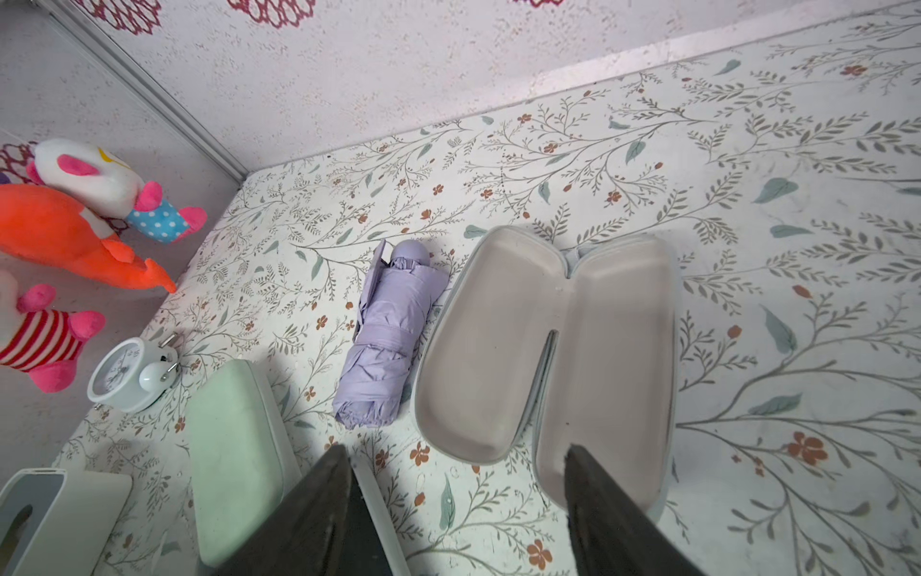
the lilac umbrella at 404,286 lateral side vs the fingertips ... Left.
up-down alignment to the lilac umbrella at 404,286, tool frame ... Down: 5.1 cm.
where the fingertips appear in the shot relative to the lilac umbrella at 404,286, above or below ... Below.
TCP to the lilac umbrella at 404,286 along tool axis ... 20.7 cm.
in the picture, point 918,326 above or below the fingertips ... Above.
